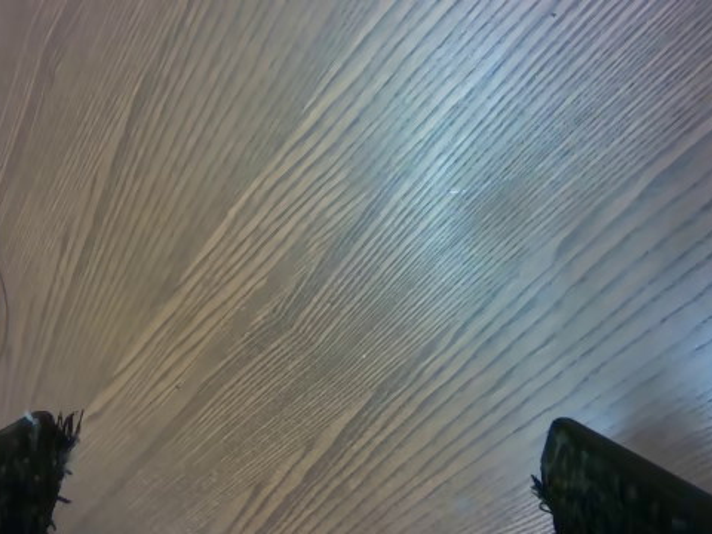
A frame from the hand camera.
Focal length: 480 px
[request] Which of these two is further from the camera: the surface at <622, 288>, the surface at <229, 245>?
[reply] surface at <229, 245>
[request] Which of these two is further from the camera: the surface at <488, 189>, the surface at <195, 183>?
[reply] surface at <195, 183>
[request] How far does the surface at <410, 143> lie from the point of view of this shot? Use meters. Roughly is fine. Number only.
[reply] 0.29
